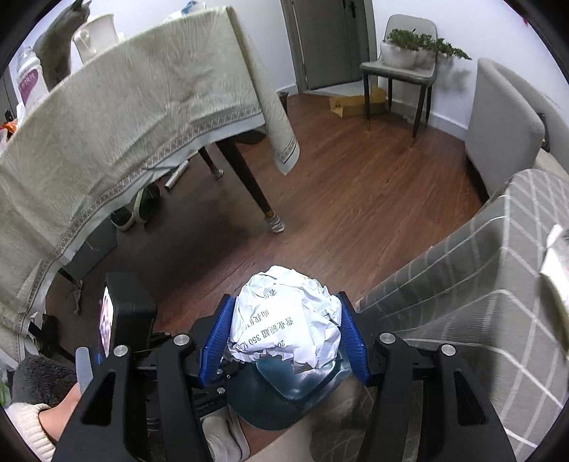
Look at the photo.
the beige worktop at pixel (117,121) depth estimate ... 241 mm.
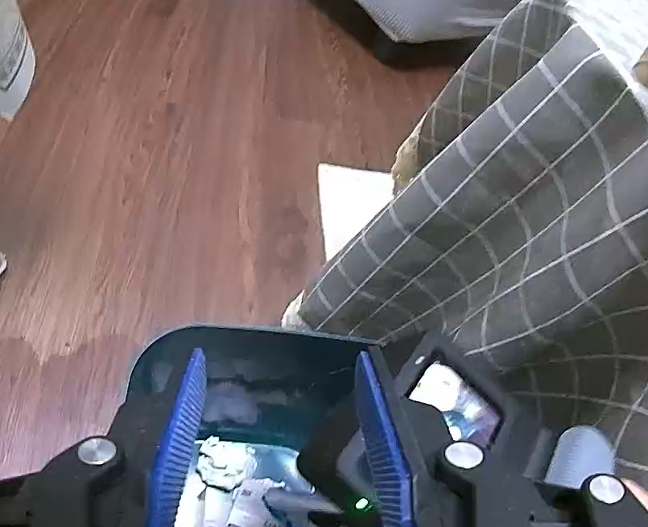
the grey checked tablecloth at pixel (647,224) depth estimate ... 220 mm.
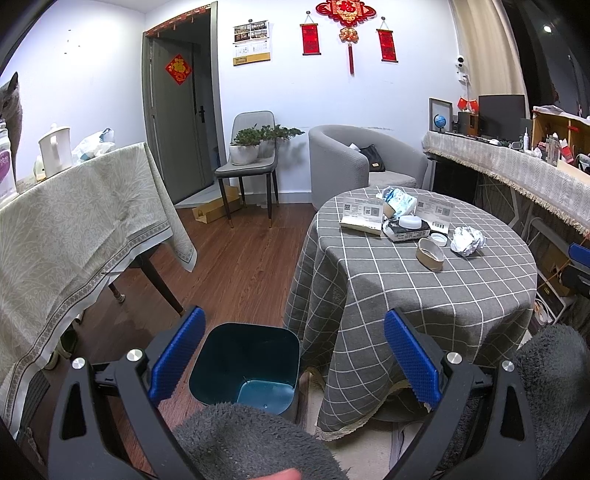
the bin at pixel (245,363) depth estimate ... 596 mm.
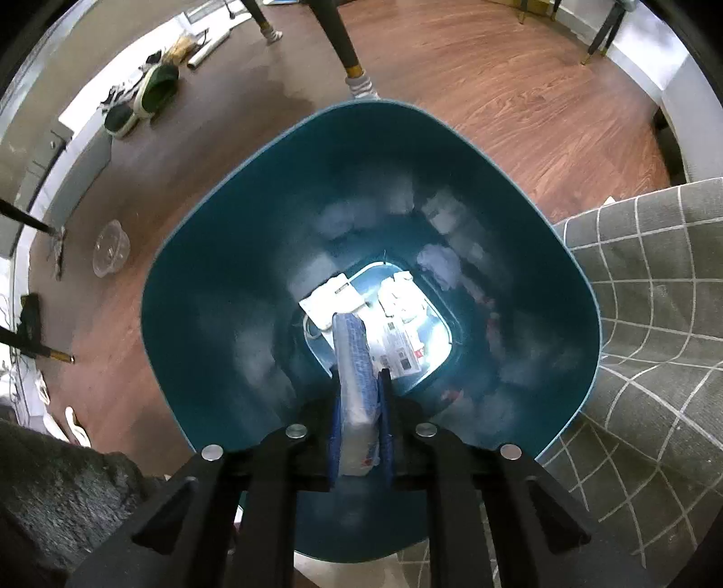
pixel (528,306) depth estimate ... 172 mm.
